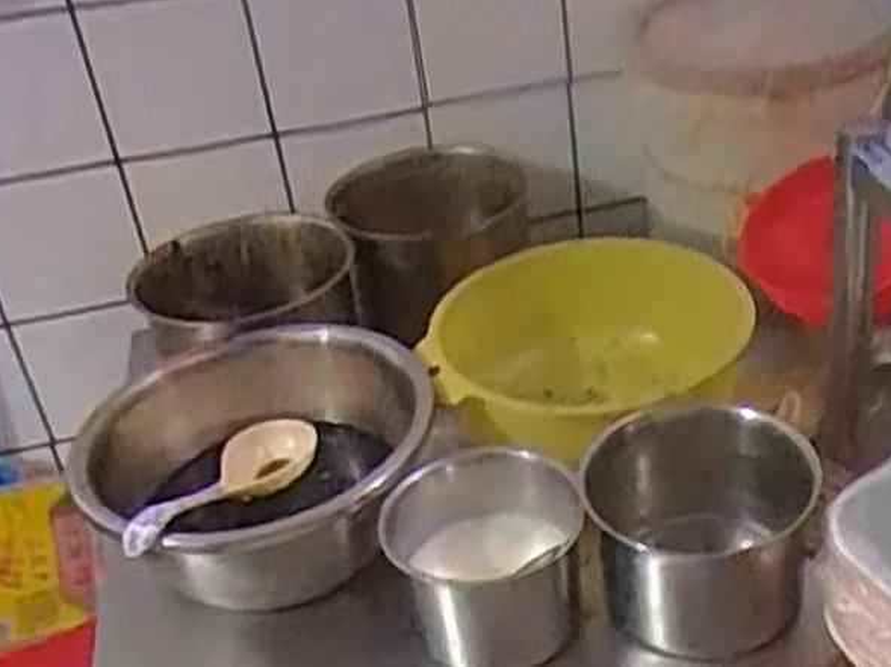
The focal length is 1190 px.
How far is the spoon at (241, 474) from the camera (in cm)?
86.3
